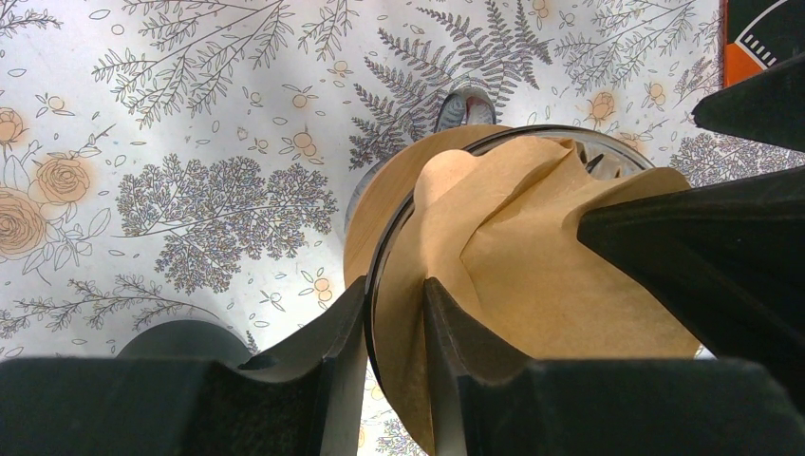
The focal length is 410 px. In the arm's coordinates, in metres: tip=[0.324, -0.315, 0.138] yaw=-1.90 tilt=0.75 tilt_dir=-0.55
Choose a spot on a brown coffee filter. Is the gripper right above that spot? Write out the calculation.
Brown coffee filter: at (501, 201)
Spot straight below the gripper: (398, 283)
Offset right in the image ≈ 0.030 m
Offset up in the image ≈ 0.030 m
Image right, in the arm's axes = (cos(yaw), sin(yaw)) = (cos(-1.90), sin(-1.90)) = (-0.323, -0.946)
Image up, in the arm's axes = (-sin(yaw), cos(yaw)) = (0.946, -0.323)
Move = offset right × image right + offset up × image up = 0.030 × (-0.323, -0.946) + 0.030 × (0.946, -0.323) = (0.019, -0.038) m
Goal = tip + move = (0.324, -0.315) + (0.019, -0.038) = (0.343, -0.353) m
Length of the move = √(0.019² + (-0.038)²) = 0.042 m
Lined up (within 0.02 m)? 0.042 ≥ 0.02, so no
